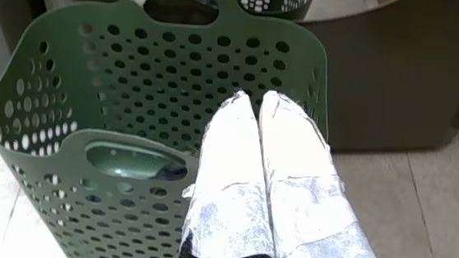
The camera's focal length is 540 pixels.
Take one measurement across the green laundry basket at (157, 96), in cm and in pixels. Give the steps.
Physical size ≈ 35.2 cm
Edges: (38, 209), (246, 13)
Size in the image = √((246 − 38)² + (209 − 13)²) = 286 px
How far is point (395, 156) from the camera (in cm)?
92.6
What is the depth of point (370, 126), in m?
0.872
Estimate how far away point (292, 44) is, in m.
0.695
